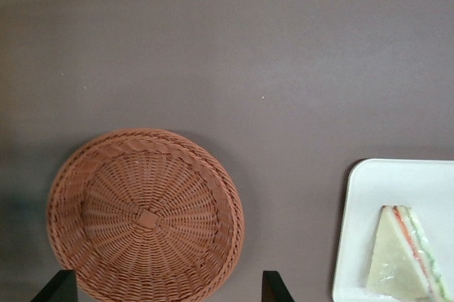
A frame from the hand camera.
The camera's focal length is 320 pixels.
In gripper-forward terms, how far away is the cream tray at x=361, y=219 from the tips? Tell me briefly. Still 0.330 m.
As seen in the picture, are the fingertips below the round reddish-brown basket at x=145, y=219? Yep.
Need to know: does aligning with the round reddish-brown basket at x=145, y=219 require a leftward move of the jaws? Yep
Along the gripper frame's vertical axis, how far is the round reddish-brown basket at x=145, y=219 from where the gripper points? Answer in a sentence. You'd move 0.076 m down.
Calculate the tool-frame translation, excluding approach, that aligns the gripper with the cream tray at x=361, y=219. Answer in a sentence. Shift 0.280 m right and 0.077 m down.
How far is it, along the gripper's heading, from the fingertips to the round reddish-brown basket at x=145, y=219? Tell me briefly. 0.329 m or so.
